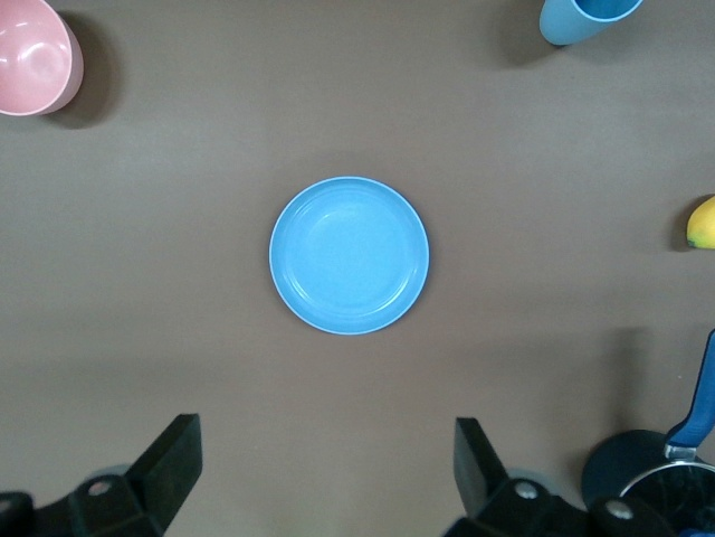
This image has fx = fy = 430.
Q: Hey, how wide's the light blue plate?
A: It measures about 20.0 cm.
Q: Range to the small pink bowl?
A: 52.1 cm from the camera.
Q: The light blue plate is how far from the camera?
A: 55.4 cm from the camera.
